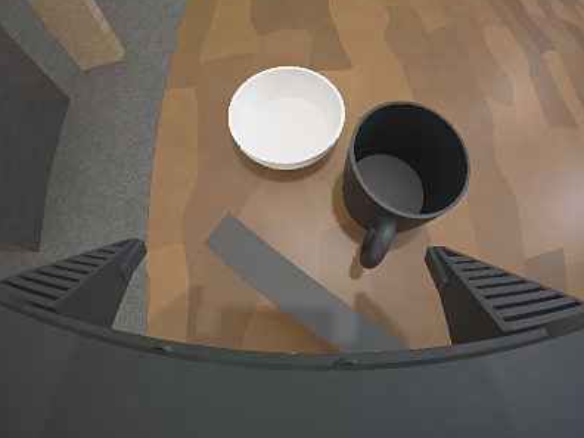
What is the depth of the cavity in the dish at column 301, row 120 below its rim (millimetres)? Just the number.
27
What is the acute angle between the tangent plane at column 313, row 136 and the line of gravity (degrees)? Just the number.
90
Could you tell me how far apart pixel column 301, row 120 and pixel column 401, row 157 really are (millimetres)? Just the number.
86
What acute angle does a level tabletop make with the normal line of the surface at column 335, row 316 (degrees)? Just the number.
90
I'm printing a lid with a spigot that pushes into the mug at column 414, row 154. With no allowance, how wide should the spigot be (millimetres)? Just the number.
69
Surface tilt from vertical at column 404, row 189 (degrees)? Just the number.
90
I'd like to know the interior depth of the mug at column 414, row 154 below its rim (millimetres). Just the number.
64
